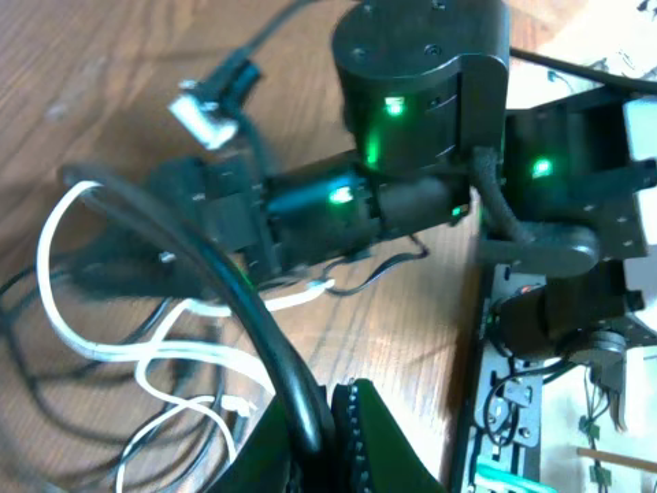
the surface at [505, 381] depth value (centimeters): 39.6
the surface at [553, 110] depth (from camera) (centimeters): 21.7
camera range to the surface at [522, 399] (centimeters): 39.6
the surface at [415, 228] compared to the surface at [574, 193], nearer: surface at [574, 193]
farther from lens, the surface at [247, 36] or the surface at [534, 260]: surface at [247, 36]
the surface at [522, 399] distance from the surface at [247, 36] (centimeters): 46.2
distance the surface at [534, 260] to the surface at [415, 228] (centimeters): 5.9
